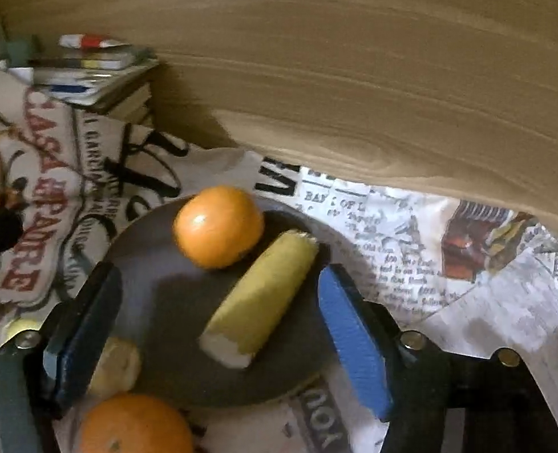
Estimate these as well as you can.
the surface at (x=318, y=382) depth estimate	22.7 cm
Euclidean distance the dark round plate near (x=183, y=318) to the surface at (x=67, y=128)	19.0 cm
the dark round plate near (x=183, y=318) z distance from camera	24.7 cm
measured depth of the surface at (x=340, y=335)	10.6 cm
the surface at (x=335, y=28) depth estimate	25.7 cm
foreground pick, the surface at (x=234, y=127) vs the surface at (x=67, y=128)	the surface at (x=67, y=128)
